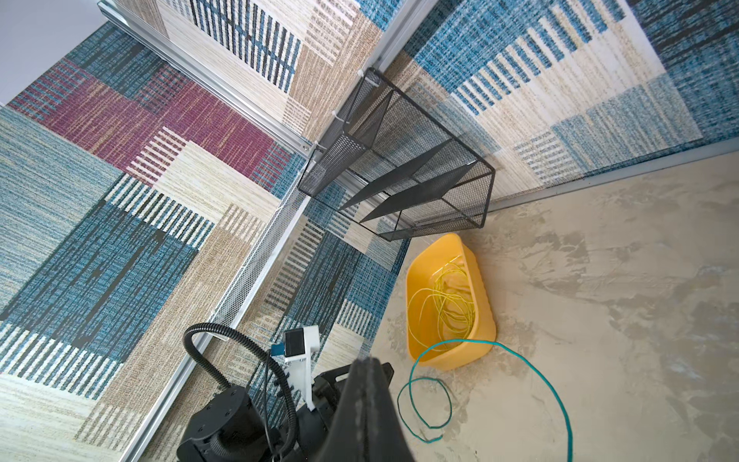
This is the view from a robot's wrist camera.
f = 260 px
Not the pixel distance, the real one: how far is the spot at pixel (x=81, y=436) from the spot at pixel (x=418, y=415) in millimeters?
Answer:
658
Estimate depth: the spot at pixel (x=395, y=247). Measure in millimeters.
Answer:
888
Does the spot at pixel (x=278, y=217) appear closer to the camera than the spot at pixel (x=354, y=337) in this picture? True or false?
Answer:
True
